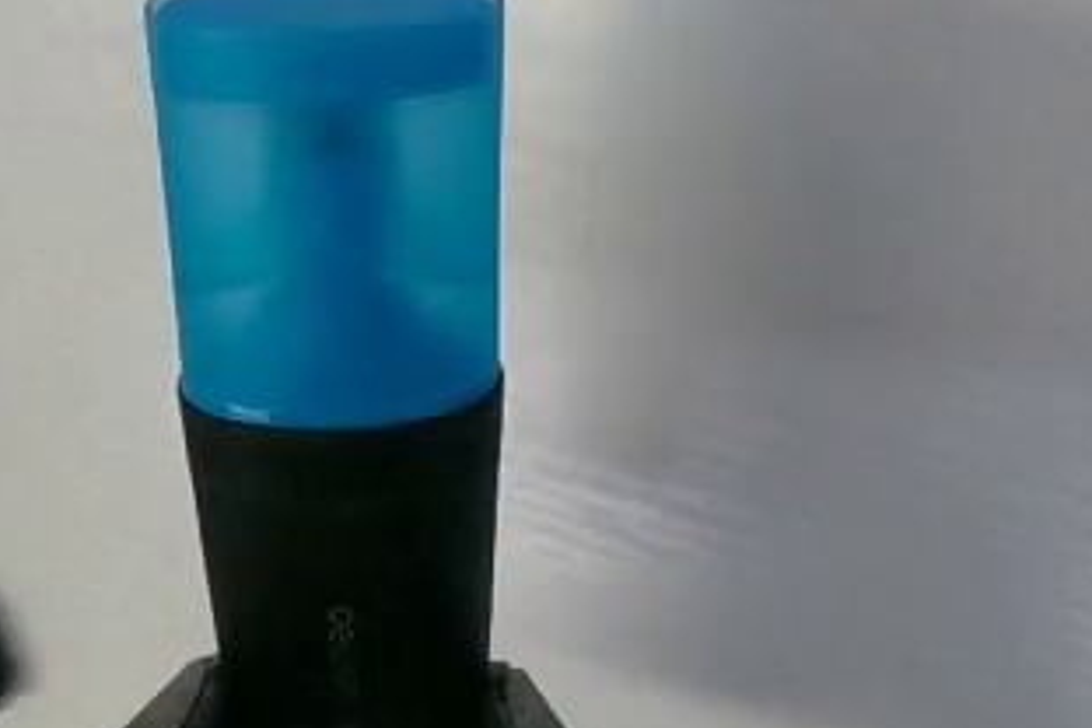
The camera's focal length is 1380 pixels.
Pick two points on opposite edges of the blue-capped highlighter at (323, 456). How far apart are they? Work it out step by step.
Physical size ~ 2.7 cm
Edges: (190, 456), (495, 456)
Size in pixels = 495 - 190 = 305 px
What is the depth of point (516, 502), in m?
0.196
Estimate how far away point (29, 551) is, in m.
0.232
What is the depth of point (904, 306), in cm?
16.5
